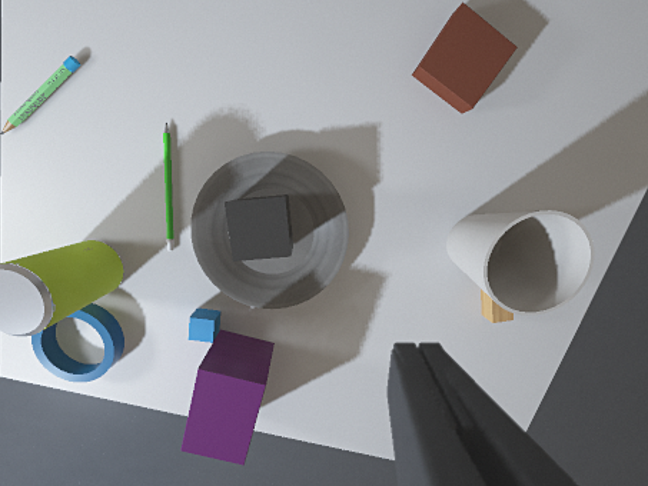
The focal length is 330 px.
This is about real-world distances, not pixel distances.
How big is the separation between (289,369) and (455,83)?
1.199 ft

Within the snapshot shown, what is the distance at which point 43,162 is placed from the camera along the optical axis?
0.352 m

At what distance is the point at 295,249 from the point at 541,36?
327 millimetres

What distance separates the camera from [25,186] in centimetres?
35.5

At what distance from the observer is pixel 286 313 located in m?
0.399

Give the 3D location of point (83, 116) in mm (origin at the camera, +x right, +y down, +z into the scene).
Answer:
(-259, -133, 348)

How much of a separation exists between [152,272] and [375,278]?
10.51 inches

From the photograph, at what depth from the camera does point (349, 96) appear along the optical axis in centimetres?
36.2

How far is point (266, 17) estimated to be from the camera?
1.130 feet

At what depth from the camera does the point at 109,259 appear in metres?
0.351

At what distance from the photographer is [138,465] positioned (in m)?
1.213

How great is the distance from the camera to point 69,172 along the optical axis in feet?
1.167

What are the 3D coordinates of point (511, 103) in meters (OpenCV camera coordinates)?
(0.192, -0.141, 0.373)
